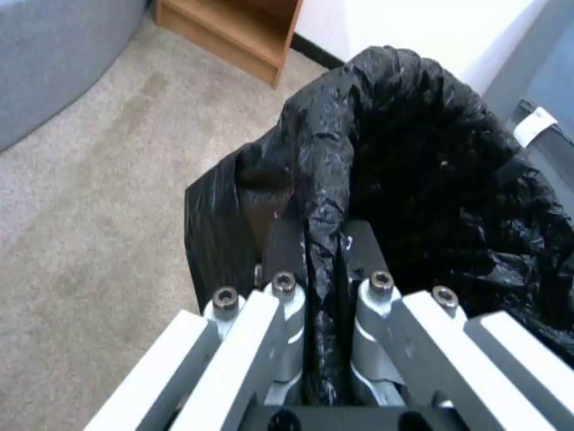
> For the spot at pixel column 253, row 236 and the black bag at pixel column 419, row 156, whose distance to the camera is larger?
black bag at pixel column 419, row 156
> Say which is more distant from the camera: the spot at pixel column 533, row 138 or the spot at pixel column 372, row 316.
spot at pixel column 533, row 138
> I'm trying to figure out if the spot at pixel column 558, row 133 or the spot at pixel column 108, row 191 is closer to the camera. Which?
spot at pixel column 108, row 191
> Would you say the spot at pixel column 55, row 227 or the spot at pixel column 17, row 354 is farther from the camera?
spot at pixel column 55, row 227
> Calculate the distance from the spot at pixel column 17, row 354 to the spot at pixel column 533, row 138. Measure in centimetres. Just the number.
124.9
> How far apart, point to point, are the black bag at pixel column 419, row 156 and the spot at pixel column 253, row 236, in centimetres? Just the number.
12.7
